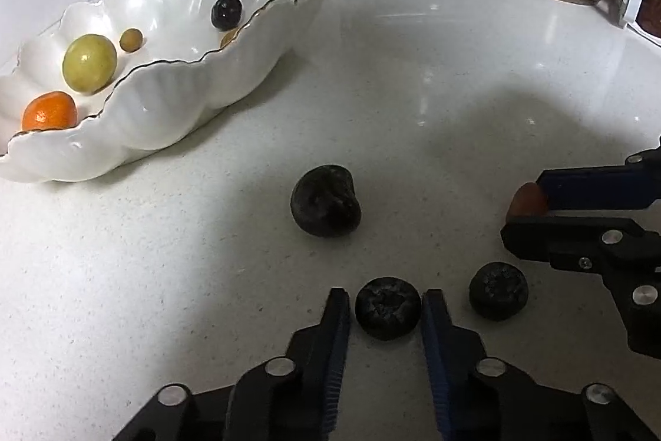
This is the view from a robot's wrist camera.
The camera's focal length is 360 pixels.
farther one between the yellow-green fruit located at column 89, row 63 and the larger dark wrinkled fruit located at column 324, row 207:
the yellow-green fruit
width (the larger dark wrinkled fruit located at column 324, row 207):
2.5 cm
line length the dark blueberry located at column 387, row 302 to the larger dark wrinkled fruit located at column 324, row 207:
4.2 cm
